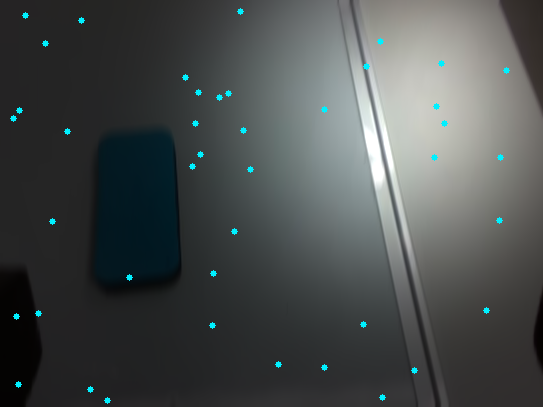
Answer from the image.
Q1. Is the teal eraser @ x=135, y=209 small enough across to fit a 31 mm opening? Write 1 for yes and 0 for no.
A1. 0

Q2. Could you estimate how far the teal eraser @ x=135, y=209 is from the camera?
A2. 382 mm

